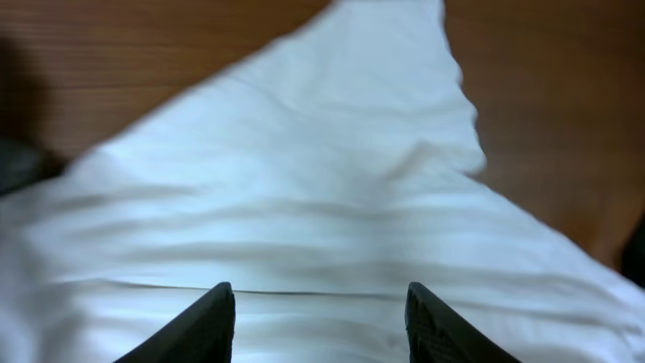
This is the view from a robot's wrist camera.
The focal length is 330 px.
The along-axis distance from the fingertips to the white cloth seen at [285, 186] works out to 13.9 cm.
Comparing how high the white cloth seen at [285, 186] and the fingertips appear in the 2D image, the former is higher.
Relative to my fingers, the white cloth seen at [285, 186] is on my left.
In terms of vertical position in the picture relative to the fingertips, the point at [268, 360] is further down.
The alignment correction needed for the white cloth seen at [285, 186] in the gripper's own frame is 2.6 cm to the left and 3.4 cm down.
